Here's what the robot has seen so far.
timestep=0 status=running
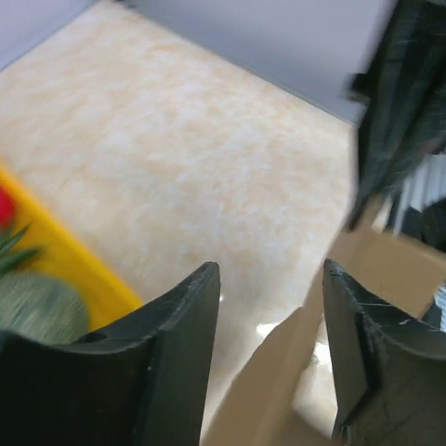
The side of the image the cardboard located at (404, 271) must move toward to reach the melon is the left.
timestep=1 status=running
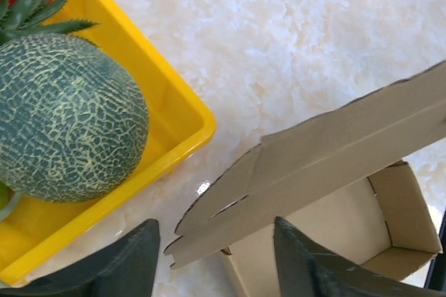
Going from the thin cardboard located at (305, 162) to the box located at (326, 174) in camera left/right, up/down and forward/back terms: 2 cm to the right, 0 cm down and 3 cm forward.
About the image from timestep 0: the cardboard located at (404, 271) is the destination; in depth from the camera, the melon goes closer
